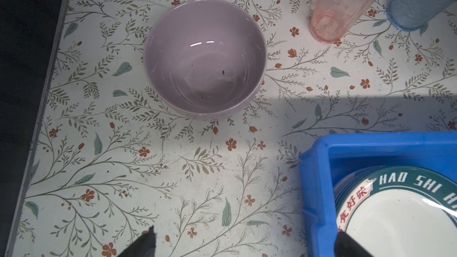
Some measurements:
Is the separation between the lilac bowl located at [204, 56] and the tool tip below 20 centimetres? Yes or no? -> No.
